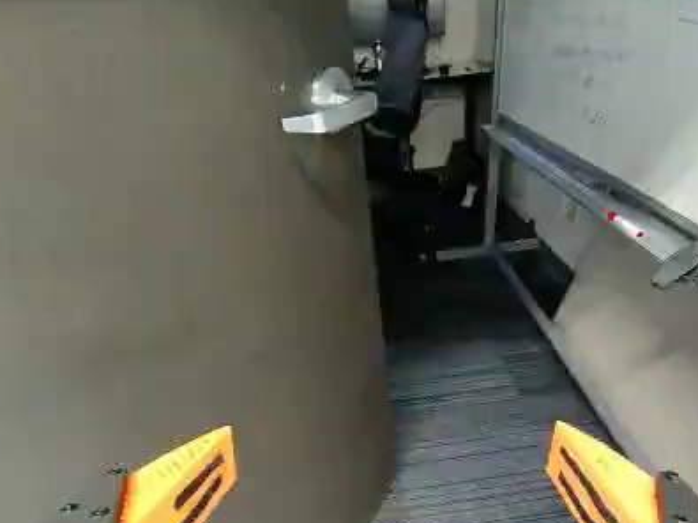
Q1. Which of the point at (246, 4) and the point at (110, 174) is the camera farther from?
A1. The point at (246, 4).

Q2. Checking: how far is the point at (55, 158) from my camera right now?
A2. Approx. 40.4 centimetres.

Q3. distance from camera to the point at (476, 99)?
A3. Approx. 305.5 centimetres.

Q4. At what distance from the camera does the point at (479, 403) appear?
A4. Approx. 137.3 centimetres.

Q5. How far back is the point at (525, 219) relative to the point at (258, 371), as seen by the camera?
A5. Approx. 174.1 centimetres.

